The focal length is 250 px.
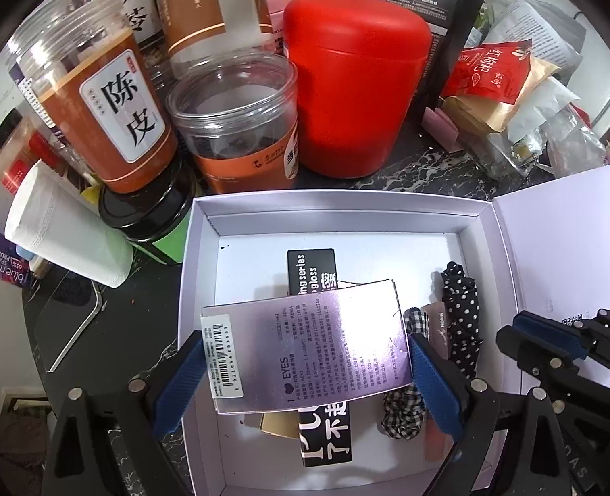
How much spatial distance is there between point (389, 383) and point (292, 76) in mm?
168

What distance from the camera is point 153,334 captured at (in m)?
0.170

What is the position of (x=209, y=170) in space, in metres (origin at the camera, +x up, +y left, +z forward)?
(0.052, 0.064, 0.151)

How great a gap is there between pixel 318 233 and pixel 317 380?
0.401 ft

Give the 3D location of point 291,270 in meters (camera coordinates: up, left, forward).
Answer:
(-0.011, 0.007, 0.127)

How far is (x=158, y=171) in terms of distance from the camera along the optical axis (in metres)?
0.127

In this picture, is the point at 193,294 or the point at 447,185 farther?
the point at 447,185

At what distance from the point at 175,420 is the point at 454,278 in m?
0.194

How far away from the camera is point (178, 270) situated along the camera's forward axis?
7.50 inches

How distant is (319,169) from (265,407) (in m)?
0.187

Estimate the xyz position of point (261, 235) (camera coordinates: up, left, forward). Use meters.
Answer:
(0.010, 0.034, 0.194)

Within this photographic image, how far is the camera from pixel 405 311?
0.568 feet

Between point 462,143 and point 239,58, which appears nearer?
point 239,58

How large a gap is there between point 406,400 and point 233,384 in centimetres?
11.1

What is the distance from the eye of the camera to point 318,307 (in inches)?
4.01

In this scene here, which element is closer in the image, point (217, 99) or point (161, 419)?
point (161, 419)

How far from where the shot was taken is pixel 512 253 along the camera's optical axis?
0.436 feet

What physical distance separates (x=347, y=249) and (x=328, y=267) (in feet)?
0.227

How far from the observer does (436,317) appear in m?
0.162

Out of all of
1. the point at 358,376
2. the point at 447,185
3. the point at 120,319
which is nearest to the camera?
the point at 358,376

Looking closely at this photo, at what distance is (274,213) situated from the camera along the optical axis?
0.163m

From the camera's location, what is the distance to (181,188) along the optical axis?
0.469 feet

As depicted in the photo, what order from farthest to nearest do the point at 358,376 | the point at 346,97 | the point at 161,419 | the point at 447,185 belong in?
the point at 447,185
the point at 346,97
the point at 358,376
the point at 161,419
